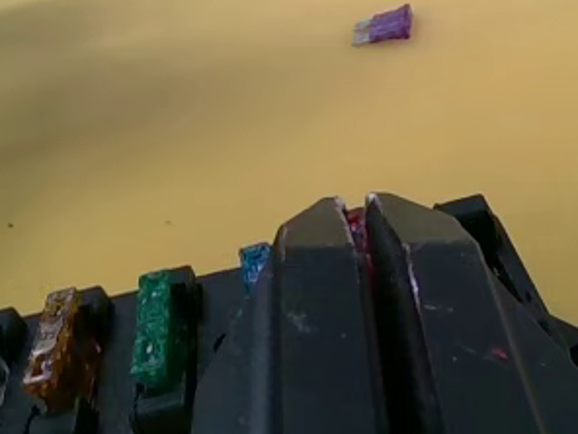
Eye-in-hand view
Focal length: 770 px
| further back: the amber at 65,345 or point 65,208 | point 65,208 |
| further back: point 155,276 or point 81,190 | point 81,190 |
| further back: point 155,319 or point 43,188 | point 43,188 |
| further back: point 401,90 or point 424,327 | point 401,90 |
